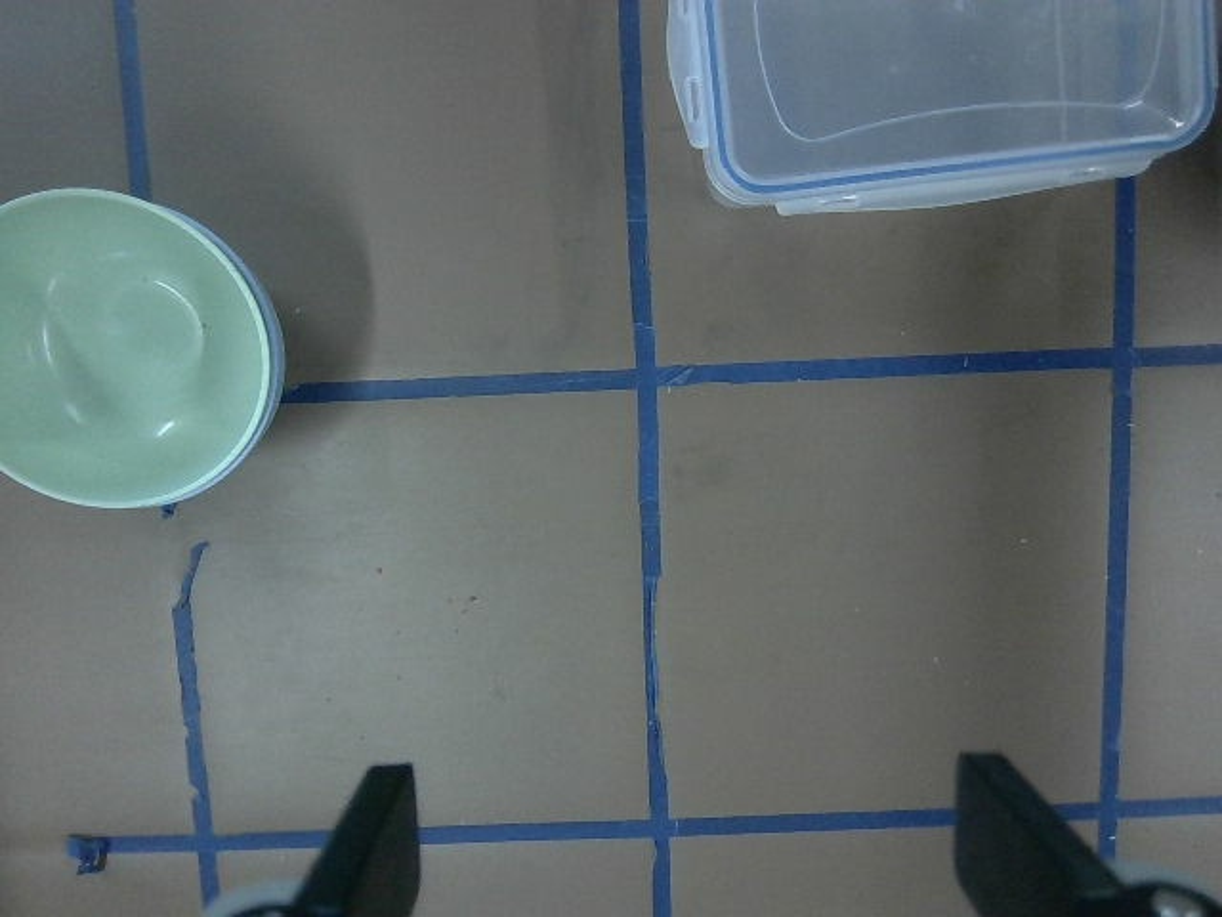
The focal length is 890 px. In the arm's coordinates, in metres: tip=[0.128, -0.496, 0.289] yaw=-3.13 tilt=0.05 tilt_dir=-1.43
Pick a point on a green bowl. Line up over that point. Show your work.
Green bowl: pixel (142, 344)
Where the gripper would land: (644, 537)
Gap right in the picture ≈ -0.244 m
Gap up in the picture ≈ 0.103 m
Picture right, in the arm's axes = (cos(yaw), sin(yaw)) = (cos(-3.13), sin(-3.13)) = (-1.000, -0.012)
Picture up, in the arm's axes = (-sin(yaw), cos(yaw)) = (0.012, -1.000)
Move = gap right × picture right + gap up × picture up = -0.244 × (-1.000, -0.012) + 0.103 × (0.012, -1.000) = (0.245, -0.100) m
Target = tip + move = (0.128, -0.496) + (0.245, -0.100) = (0.373, -0.596) m
Length of the move = √(0.245² + (-0.100)²) = 0.265 m
Lined up already (within 0.02 m)? 0.265 ≥ 0.02, so no
